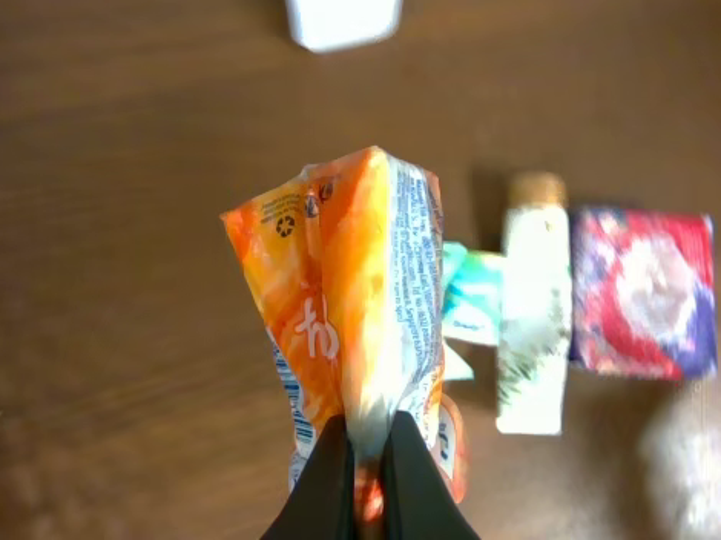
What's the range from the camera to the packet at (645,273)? About 39.8 centimetres from the camera.
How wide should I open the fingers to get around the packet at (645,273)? That'd be about 11.6 centimetres.
